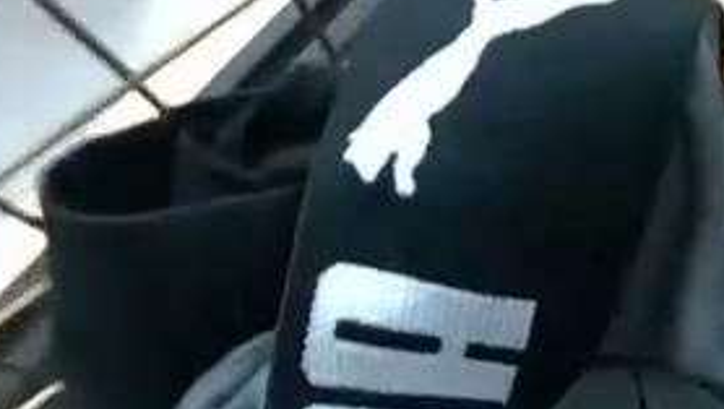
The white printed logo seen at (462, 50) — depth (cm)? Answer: It's roughly 10.4 centimeters from the lens.
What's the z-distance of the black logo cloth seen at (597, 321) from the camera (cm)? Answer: The black logo cloth seen at (597, 321) sits about 9.9 centimeters away.
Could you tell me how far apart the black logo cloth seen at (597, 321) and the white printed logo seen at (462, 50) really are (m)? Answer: 0.037 meters or so.
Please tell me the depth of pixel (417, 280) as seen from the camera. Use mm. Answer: 100 millimeters or so.
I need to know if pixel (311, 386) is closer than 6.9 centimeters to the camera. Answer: No
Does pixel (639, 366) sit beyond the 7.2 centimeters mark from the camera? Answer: Yes
